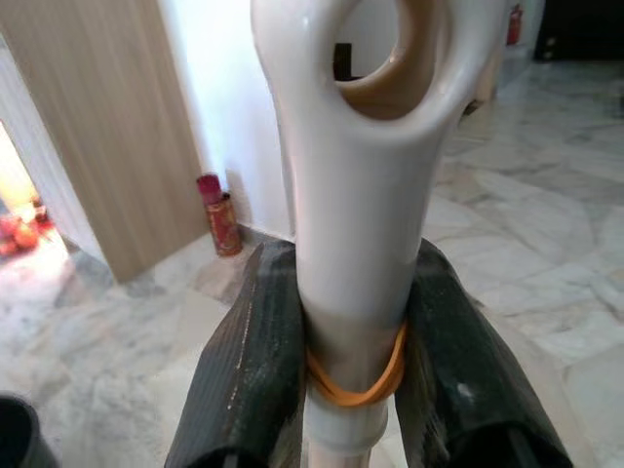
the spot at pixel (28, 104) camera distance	1.060 metres
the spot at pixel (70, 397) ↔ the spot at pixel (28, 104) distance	0.782 metres
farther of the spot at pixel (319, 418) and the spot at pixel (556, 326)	the spot at pixel (556, 326)
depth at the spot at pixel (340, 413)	0.084 metres
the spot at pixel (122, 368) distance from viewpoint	1.086 metres
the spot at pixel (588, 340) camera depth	1.045 metres
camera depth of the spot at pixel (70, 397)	1.024 metres
